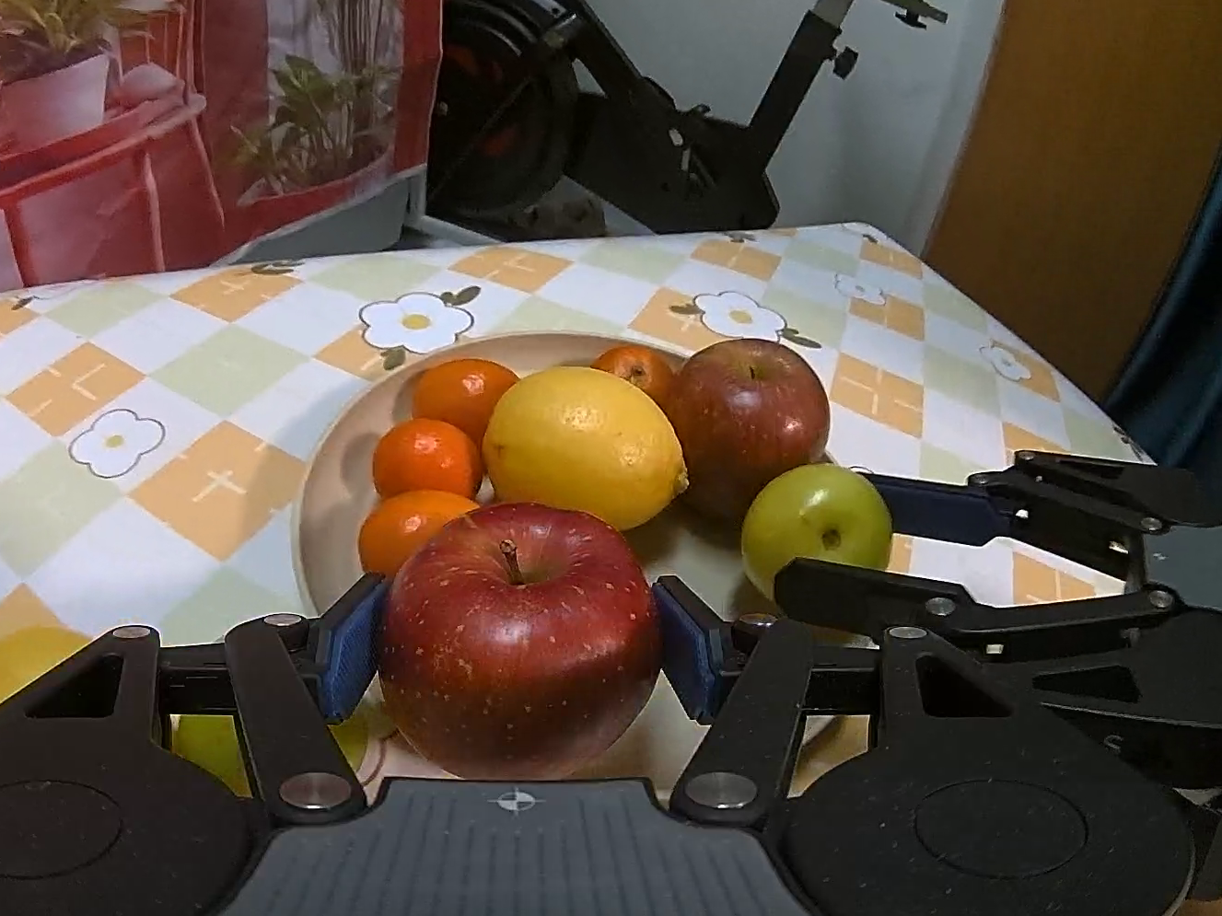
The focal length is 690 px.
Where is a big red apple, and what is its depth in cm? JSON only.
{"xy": [518, 642], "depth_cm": 11.4}
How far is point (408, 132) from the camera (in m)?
1.16
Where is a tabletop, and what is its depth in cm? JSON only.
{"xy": [72, 448], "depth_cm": 24.7}
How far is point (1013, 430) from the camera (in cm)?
32.1
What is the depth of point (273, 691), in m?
0.08
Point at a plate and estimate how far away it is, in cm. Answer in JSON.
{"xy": [339, 448], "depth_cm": 23.1}
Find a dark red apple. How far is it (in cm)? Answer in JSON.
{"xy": [749, 416], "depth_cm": 21.8}
